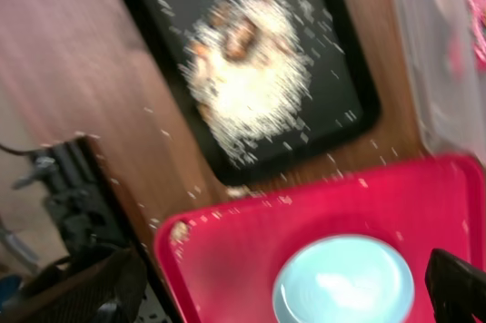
how much distance between gripper fingers and the red tray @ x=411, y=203
Report lengths in millimetres. A rough figure will do.
about 317 mm
